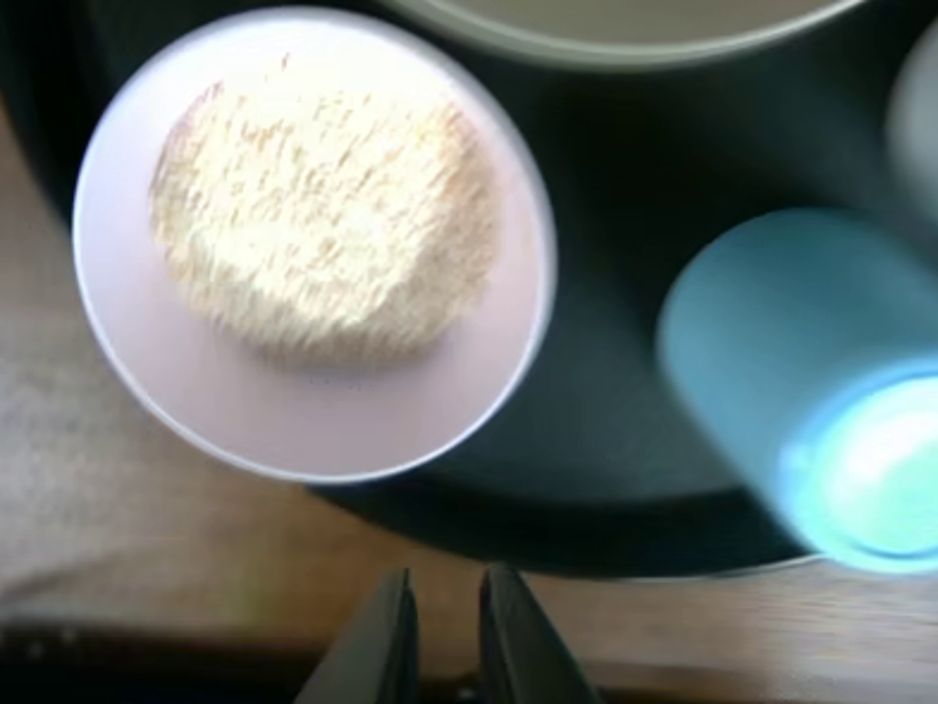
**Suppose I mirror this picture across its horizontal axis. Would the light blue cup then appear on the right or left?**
Right

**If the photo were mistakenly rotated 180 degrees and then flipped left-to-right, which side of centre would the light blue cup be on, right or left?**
Right

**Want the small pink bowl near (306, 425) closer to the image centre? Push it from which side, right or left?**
Left

